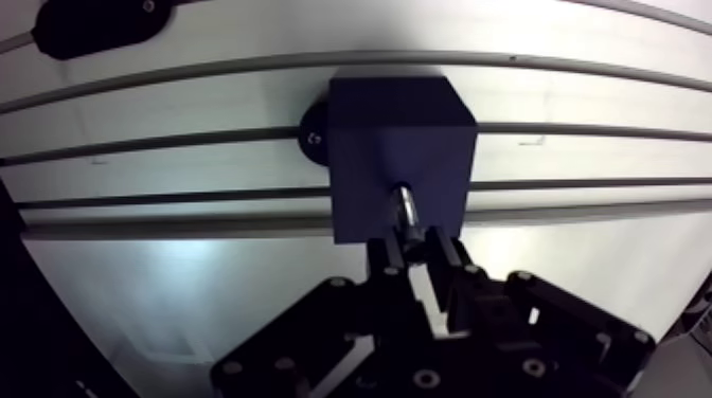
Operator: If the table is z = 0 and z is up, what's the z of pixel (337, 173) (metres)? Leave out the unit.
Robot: 0.068
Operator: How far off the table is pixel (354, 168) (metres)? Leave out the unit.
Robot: 0.068
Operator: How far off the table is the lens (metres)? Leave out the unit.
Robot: 0.245
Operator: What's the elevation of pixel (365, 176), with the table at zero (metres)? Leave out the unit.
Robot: 0.068
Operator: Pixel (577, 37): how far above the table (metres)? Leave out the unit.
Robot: 0.000
